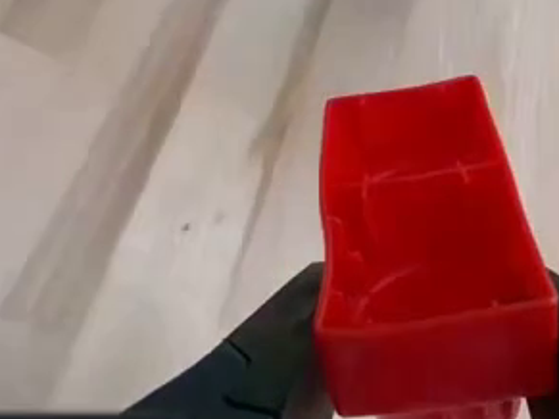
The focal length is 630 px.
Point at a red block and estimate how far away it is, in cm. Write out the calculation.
Location: (435, 264)
Endpoints: (322, 289), (540, 254)
Size in pixels = √((540 − 322)² + (289 − 254)²) = 221 px
True size ≈ 3.1 cm
Distance from the camera = focal length × true size / size in pixels = 630 × 3.1 / 221 = 8.8 cm
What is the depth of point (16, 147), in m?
0.234
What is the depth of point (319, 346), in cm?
7.9
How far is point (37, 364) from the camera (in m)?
0.212
